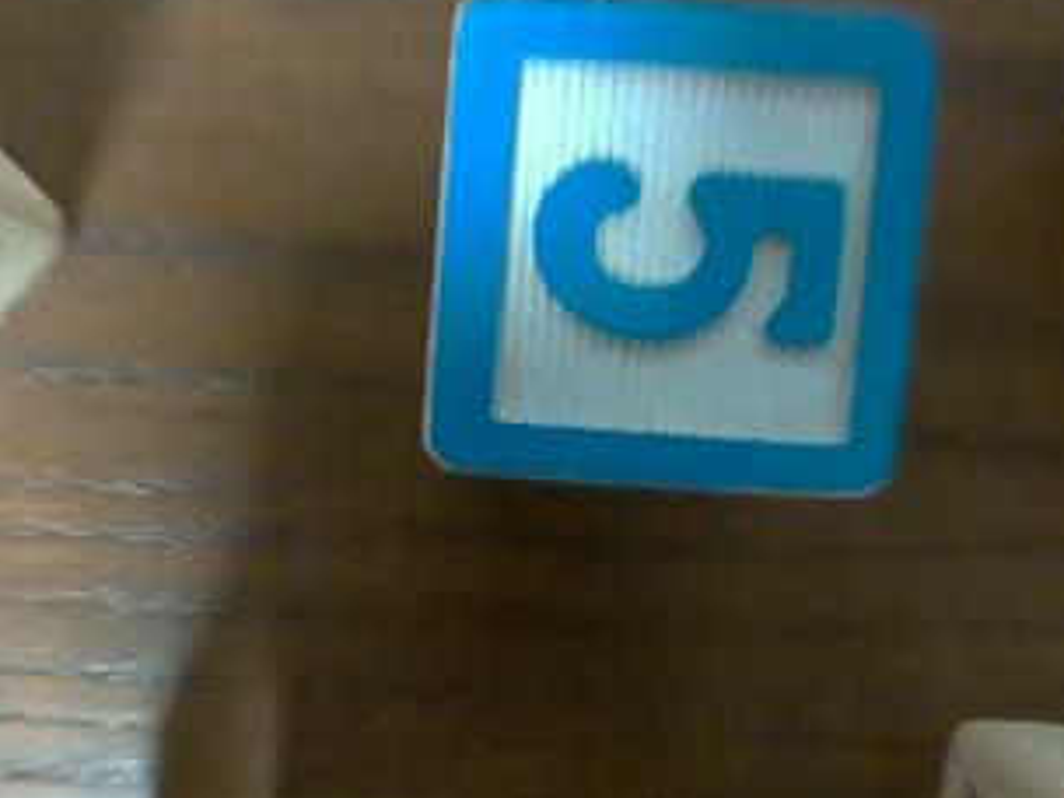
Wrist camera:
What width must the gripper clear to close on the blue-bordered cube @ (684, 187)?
Something like 3.0 cm.
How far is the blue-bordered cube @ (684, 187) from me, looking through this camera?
Roughly 7.1 cm from the viewpoint.
